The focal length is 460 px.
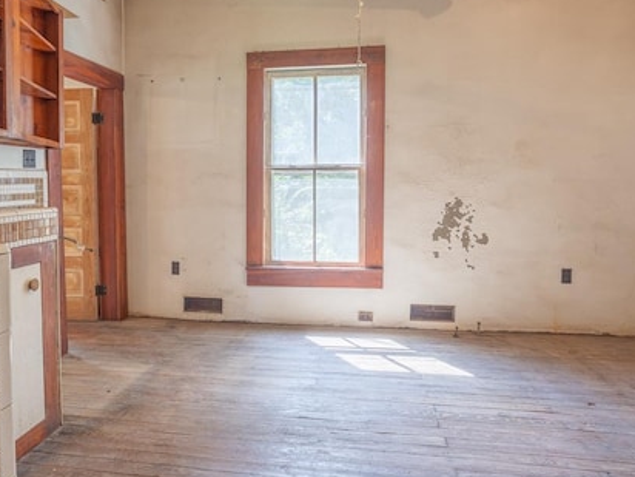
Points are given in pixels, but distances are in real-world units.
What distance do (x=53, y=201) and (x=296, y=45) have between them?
7.08ft

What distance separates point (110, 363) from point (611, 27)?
167 inches

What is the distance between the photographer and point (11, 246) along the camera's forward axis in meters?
1.81

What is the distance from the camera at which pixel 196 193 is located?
3.81m

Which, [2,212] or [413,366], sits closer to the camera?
[2,212]

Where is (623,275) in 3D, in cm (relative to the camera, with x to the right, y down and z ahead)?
(226, 26, 373)

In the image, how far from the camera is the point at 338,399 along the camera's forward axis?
2597mm

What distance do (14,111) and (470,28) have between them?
10.4 feet

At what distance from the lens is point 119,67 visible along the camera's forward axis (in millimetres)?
3651

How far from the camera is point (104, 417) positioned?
231cm

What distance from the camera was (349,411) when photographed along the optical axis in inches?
97.2

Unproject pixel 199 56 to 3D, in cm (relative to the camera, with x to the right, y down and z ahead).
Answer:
(-98, -150, 366)

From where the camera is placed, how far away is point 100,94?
3592mm

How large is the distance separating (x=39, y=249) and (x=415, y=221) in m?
2.66

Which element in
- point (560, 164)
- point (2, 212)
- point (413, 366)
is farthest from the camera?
point (560, 164)

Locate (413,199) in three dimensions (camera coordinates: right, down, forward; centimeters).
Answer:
(74, -31, 371)

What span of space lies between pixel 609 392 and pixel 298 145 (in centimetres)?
256

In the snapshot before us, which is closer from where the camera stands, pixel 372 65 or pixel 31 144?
pixel 31 144

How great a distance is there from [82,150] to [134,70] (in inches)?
31.7

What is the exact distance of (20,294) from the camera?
1.88 meters

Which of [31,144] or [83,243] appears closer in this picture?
[31,144]

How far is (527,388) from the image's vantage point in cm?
282

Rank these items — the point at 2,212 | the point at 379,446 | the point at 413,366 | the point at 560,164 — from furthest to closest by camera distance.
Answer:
the point at 560,164
the point at 413,366
the point at 379,446
the point at 2,212
